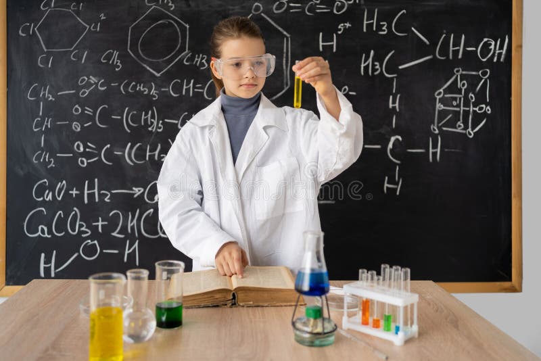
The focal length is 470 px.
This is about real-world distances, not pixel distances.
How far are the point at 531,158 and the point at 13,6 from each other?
306 cm

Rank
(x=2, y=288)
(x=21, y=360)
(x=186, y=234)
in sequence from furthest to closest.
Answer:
1. (x=2, y=288)
2. (x=186, y=234)
3. (x=21, y=360)

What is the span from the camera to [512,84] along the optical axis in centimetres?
263

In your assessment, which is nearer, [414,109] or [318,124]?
[318,124]

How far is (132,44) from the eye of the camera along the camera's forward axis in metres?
2.61

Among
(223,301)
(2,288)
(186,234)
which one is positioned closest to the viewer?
(223,301)

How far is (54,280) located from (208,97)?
4.65 ft

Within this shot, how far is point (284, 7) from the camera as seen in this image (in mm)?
2613

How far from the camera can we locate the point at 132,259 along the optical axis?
263cm

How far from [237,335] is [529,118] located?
235 centimetres

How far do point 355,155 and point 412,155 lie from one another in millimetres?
1166

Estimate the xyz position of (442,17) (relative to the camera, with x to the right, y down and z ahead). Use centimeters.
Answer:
(97, -92, 262)

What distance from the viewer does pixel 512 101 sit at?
2.62m

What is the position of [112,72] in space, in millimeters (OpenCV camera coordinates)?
(-884, -604, 2609)

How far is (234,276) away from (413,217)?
5.15 feet

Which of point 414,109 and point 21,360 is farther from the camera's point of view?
point 414,109

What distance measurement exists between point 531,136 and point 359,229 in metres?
1.13

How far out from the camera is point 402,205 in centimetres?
264

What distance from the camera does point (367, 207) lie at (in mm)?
2639

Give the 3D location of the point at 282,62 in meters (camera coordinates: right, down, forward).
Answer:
(0.07, -0.67, 2.63)

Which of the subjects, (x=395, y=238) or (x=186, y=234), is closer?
(x=186, y=234)

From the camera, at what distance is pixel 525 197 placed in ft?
8.82

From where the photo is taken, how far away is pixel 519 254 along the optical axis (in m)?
2.64
